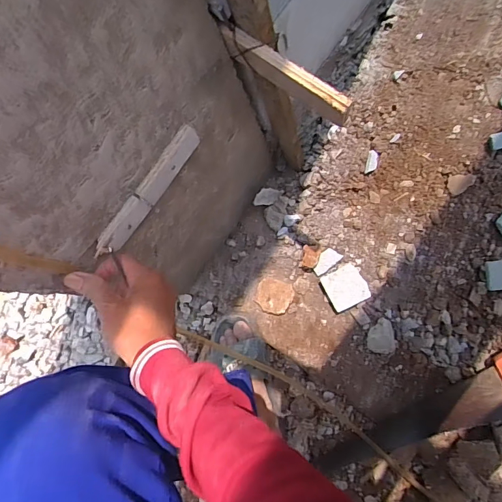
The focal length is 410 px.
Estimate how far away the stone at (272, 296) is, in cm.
76.9
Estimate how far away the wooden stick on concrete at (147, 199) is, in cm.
43.6
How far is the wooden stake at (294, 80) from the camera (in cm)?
40.3
